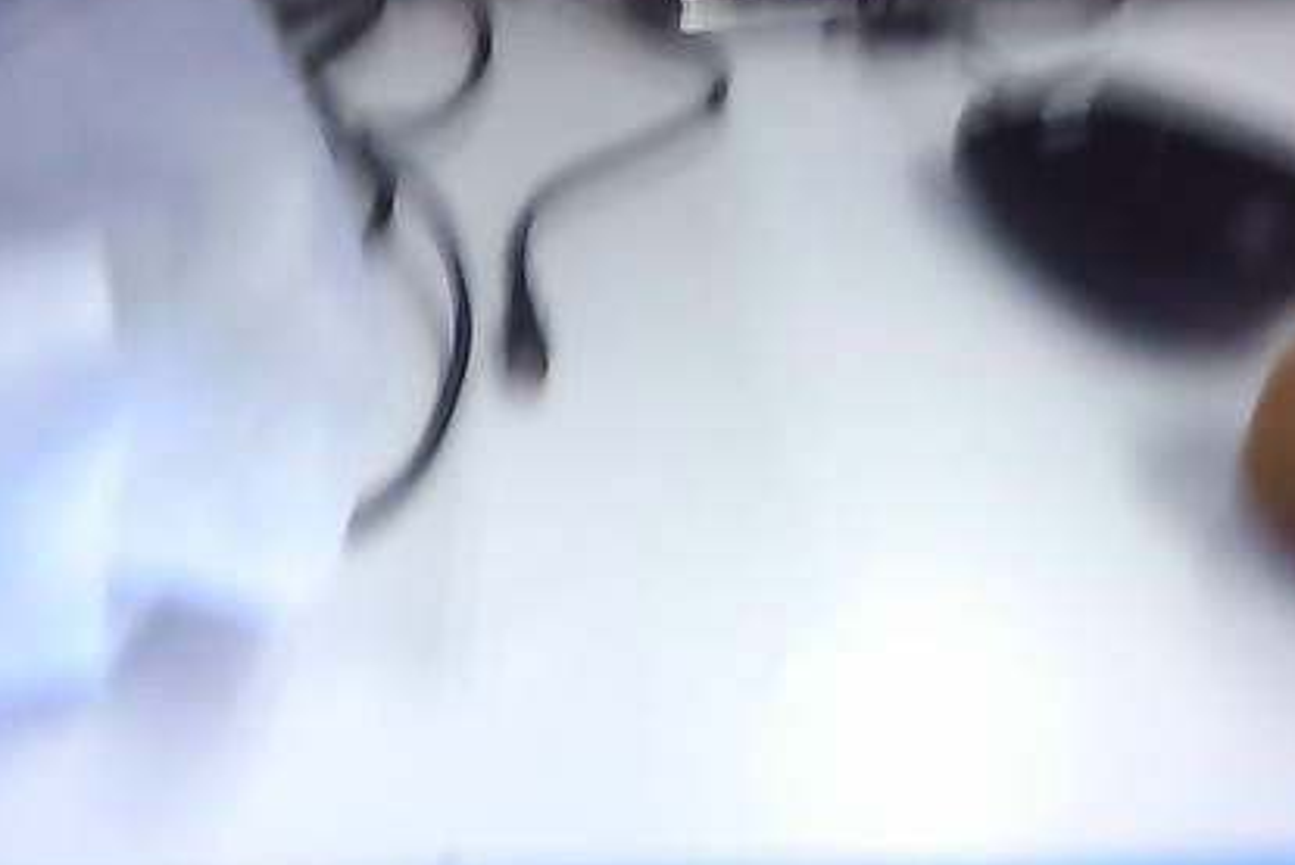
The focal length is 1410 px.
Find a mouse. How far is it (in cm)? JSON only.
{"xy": [1184, 217], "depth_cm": 31.7}
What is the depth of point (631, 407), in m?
0.308
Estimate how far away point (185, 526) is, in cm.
22.4
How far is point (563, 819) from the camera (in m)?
0.229
